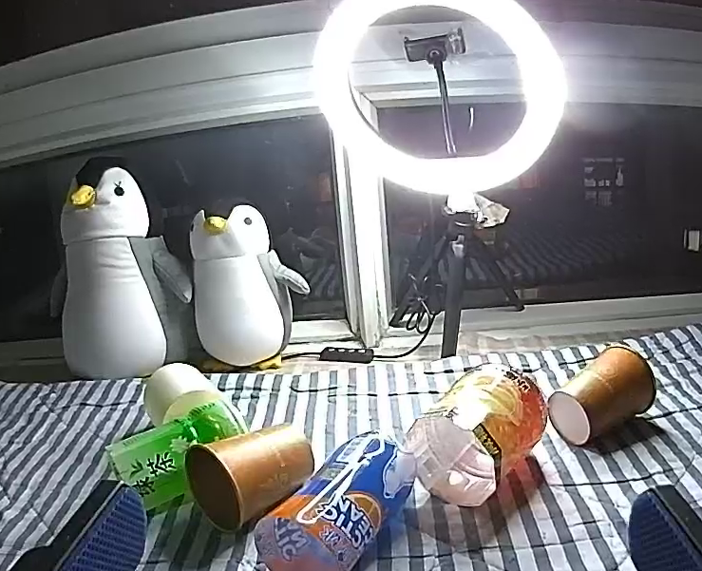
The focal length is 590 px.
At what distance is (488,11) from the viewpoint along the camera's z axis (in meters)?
0.515

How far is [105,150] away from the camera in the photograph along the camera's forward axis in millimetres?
808

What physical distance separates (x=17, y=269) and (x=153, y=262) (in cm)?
33.4

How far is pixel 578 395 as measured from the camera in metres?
0.480

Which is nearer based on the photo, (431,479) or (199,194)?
(431,479)

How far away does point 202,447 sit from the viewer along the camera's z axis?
42.4 cm

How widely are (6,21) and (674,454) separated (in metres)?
1.040

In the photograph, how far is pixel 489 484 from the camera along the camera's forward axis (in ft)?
1.333

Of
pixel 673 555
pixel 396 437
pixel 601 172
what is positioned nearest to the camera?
pixel 673 555

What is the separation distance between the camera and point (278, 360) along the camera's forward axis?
0.777 m

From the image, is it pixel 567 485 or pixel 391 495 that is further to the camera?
pixel 567 485

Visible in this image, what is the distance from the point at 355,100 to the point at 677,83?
457mm

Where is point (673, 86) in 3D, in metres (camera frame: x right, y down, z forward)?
(0.446, -0.286, 0.701)

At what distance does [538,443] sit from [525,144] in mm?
320

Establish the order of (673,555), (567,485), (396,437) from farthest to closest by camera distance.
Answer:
(396,437), (567,485), (673,555)

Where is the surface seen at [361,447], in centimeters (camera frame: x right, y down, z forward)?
(0.7, 11.7, 41.4)

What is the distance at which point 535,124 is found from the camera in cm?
58.1

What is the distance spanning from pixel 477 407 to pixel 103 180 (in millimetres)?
547

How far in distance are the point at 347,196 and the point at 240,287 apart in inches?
7.30

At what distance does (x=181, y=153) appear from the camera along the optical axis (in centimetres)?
80.3

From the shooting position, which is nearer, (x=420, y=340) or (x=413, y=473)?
(x=413, y=473)

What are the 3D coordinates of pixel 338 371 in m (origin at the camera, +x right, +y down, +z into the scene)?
(-0.015, 0.102, 0.697)

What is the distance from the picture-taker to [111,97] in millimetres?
733
